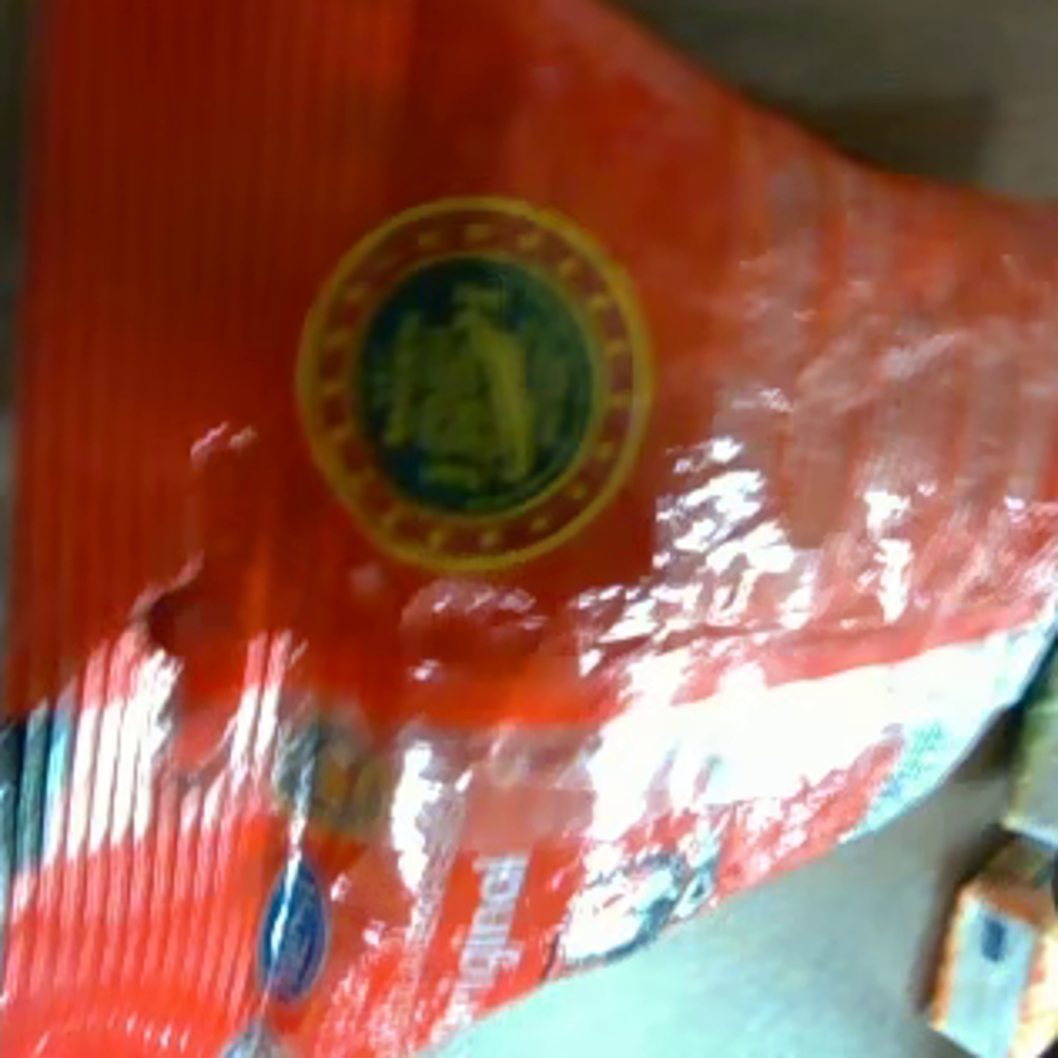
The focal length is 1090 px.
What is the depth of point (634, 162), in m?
0.087
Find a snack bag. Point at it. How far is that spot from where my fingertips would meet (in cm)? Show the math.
Where the fingertips would meet: at (516, 842), depth ~ 9.5 cm
Snack bag: at (574, 410), depth ~ 8.9 cm
Forward = object depth - fingertip depth = 8.9 - 9.5 = -0.6 cm
Right of the fingertips ~ 0.5 cm
Down from the fingertips ~ -3.8 cm
Straight-line distance = sqrt(forward**2 + right**2 + down**2) = sqrt((-0.6)**2 + 0.5**2 + (-3.8)**2) = 3.9 cm
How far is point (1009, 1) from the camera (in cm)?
16.2
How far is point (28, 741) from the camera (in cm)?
8.3
